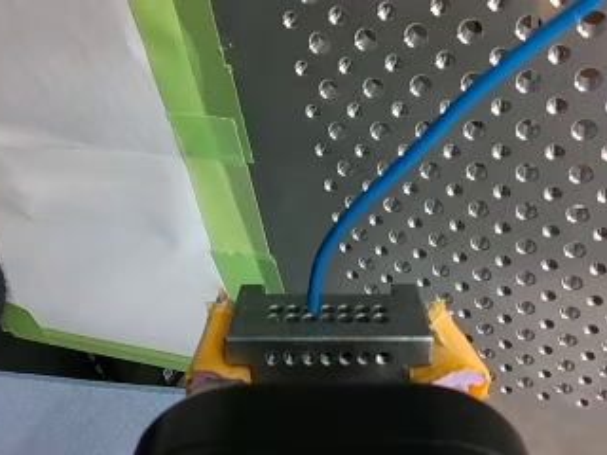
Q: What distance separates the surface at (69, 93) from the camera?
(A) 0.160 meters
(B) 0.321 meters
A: (B) 0.321 meters
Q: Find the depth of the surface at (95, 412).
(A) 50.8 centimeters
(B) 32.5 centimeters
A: (A) 50.8 centimeters
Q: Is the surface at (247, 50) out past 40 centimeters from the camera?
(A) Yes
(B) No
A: (B) No
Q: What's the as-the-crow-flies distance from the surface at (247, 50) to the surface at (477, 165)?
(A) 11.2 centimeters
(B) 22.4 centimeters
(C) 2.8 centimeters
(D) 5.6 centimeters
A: (A) 11.2 centimeters
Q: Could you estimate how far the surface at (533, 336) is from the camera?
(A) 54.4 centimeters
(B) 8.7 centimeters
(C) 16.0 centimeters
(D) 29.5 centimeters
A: (D) 29.5 centimeters
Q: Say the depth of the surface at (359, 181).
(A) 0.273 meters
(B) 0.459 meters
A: (A) 0.273 meters
